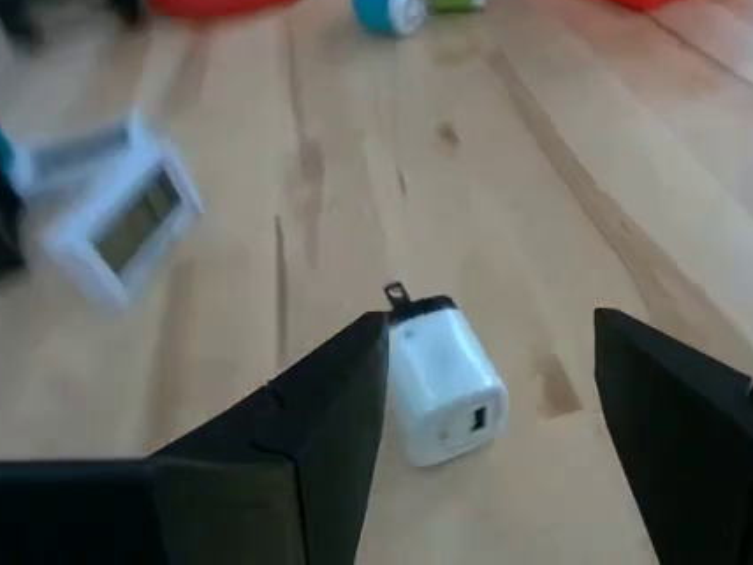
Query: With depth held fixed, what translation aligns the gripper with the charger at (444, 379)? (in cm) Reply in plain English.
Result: The sideways and vertical offset from the gripper's axis to the charger at (444, 379) is 1.2 centimeters left and 2.7 centimeters down.
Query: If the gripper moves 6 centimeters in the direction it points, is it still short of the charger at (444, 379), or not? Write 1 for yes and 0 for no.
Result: 0
